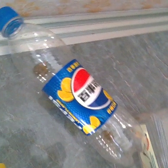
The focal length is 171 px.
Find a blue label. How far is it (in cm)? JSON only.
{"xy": [80, 97], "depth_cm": 18.7}
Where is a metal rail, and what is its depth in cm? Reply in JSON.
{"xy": [94, 27], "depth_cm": 30.1}
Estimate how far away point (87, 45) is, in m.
0.269
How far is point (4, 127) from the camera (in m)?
0.208
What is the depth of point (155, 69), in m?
0.310
